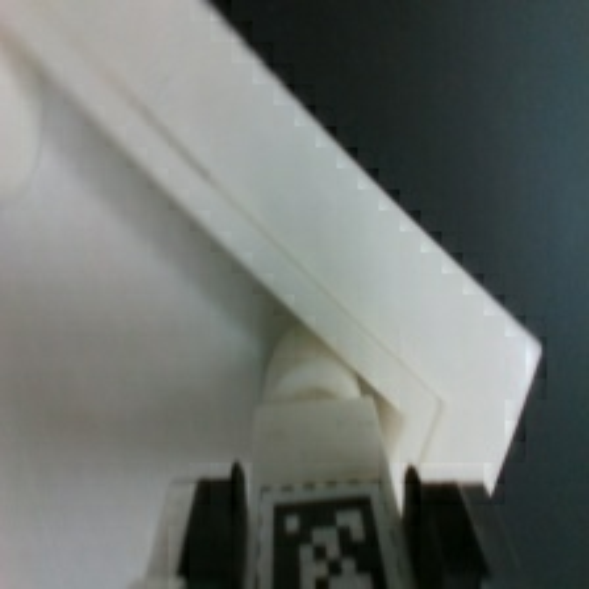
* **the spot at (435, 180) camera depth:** 13.7 cm.
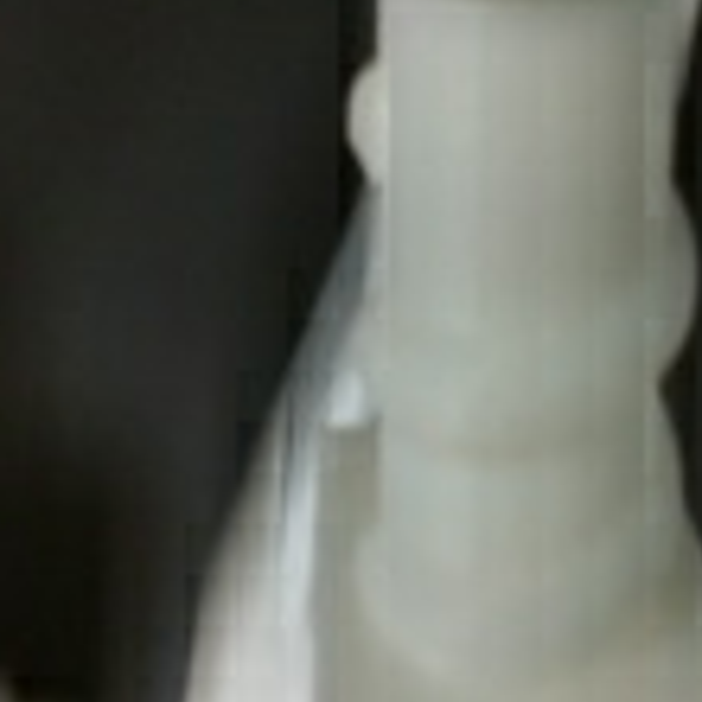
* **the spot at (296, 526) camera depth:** 14.2 cm.
